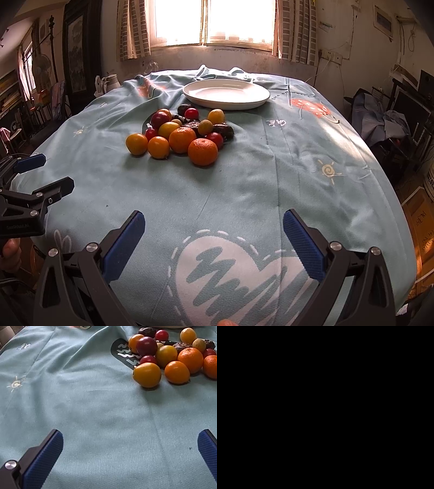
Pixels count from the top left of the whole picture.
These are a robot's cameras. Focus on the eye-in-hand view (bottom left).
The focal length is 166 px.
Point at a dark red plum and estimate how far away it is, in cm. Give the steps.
Position in the image: (146, 346)
Edge pixels: (136, 346), (157, 346)
Span in the image = 157 - 136 = 21 px
True span ~ 3.9 cm
Depth = focal length * true span / span in the image = 166 * 3.9 / 21 = 30.8 cm
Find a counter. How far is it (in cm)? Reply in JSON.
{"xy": [76, 401], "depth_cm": 24.2}
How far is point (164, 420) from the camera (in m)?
0.203
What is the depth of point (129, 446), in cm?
17.8
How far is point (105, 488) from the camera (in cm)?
13.4
